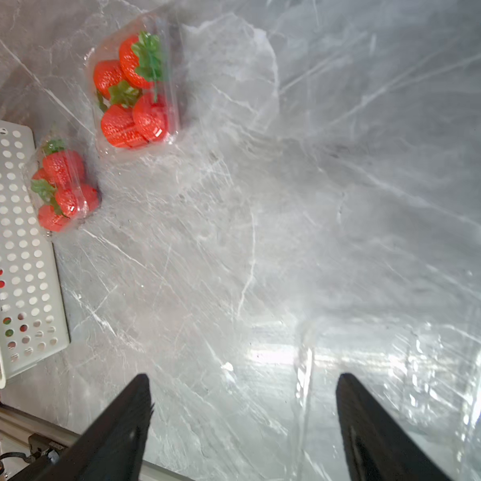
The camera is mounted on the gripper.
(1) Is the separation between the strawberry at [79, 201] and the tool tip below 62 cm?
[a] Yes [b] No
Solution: [a] Yes
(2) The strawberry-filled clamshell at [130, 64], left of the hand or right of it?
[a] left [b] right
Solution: [a] left
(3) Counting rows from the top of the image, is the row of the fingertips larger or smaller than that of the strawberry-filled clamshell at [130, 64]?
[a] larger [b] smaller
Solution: [a] larger
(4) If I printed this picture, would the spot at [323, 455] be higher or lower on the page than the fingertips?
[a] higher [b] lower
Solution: [b] lower
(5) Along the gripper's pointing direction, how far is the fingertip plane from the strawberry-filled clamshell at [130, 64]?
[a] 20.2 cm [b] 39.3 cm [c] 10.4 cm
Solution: [a] 20.2 cm
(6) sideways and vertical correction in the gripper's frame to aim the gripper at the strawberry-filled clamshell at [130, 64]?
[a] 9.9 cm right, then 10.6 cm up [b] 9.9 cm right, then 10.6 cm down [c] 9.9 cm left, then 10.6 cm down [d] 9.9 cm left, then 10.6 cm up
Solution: [d] 9.9 cm left, then 10.6 cm up
